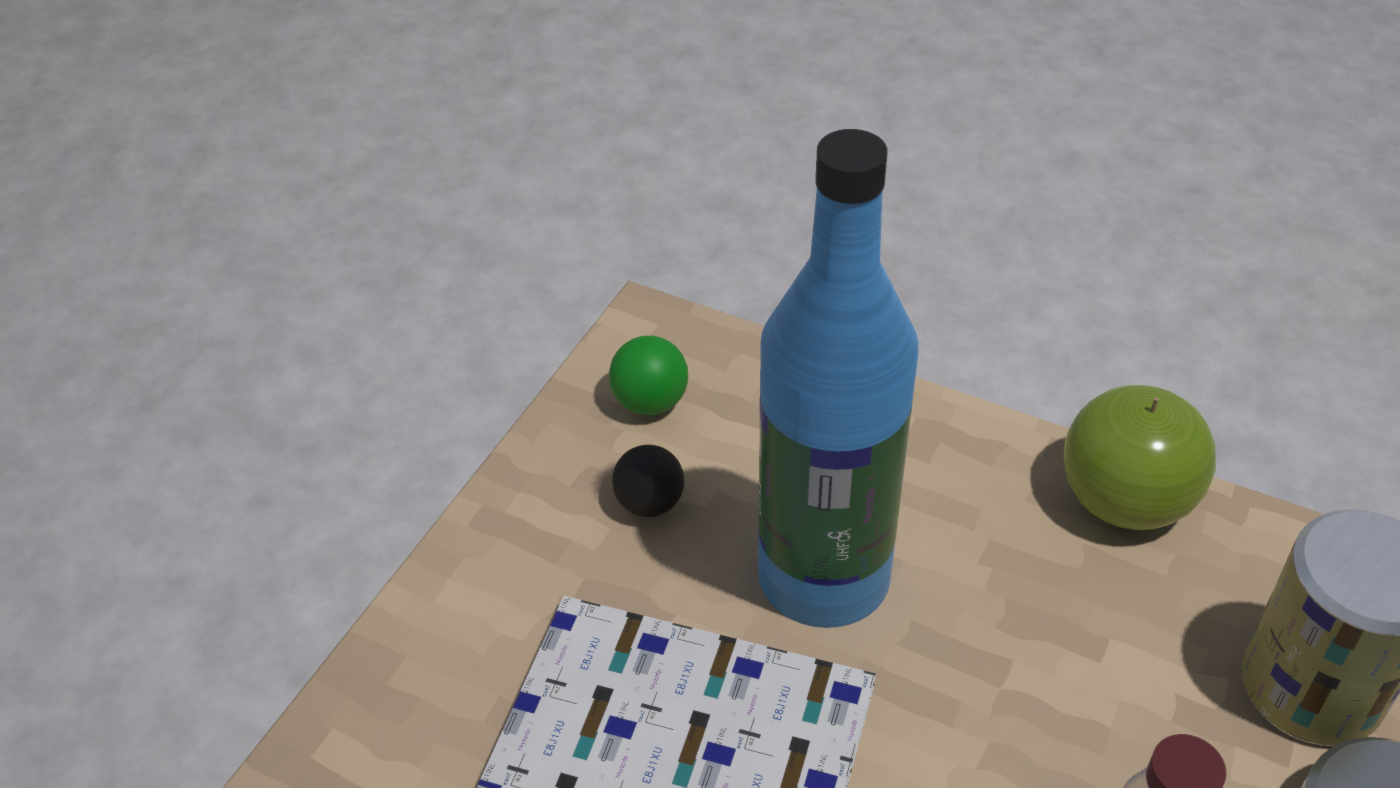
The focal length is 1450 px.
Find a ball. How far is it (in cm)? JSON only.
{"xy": [648, 375], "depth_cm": 88.8}
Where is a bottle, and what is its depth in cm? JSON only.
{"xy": [835, 404], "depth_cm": 67.7}
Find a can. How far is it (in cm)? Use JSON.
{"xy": [1331, 631], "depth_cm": 69.0}
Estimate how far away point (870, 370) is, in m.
0.671
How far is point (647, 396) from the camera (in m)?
0.892
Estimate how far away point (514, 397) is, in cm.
202.5
